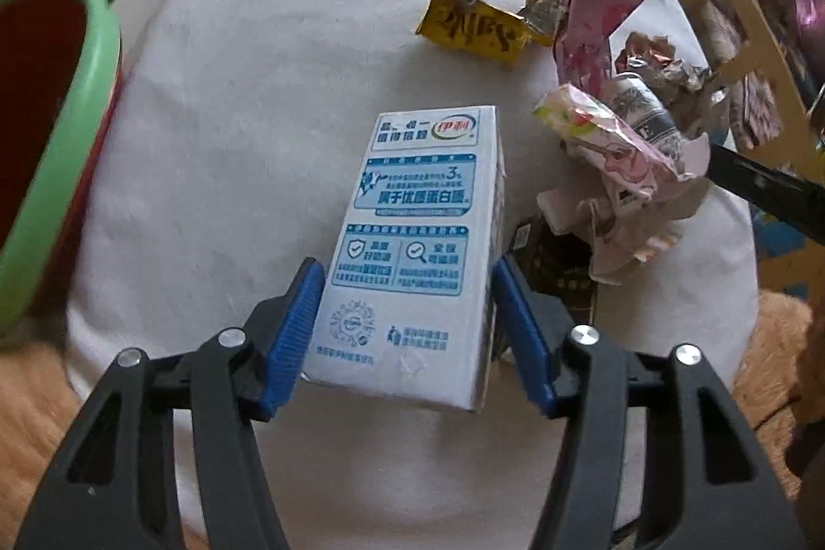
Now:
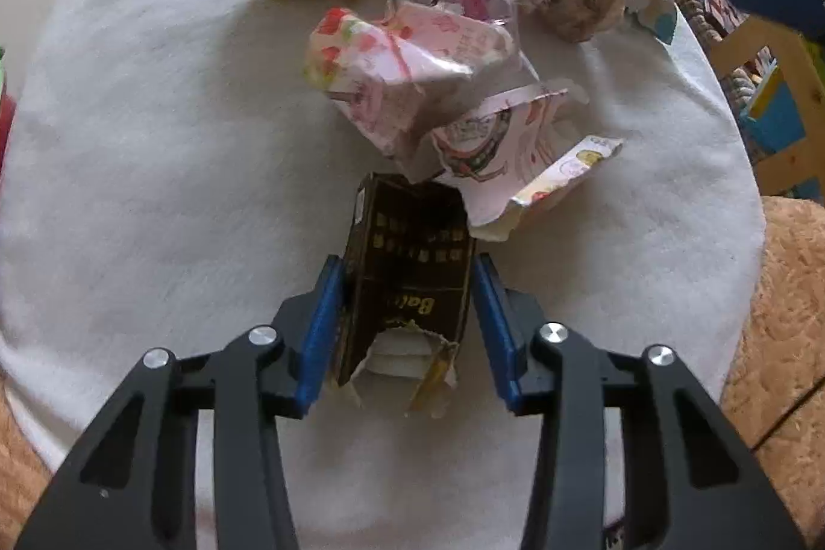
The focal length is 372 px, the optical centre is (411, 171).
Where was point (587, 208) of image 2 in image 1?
[645, 282]
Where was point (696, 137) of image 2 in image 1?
[721, 237]
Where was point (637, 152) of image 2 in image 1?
[681, 243]
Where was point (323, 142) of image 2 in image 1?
hidden
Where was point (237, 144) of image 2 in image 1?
hidden
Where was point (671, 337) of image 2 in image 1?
hidden
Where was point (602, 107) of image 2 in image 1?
hidden
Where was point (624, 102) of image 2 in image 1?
hidden
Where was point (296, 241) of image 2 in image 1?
hidden
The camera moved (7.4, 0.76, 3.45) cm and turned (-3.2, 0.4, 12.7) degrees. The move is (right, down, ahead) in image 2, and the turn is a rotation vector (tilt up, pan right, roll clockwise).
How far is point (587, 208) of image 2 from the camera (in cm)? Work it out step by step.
Same point in image 1: (645, 282)
Lens distortion: too large to triangulate
Depth ≈ 17.1 cm
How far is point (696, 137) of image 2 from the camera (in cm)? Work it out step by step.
Same point in image 1: (721, 237)
Lens distortion: too large to triangulate
Depth ≈ 21.1 cm
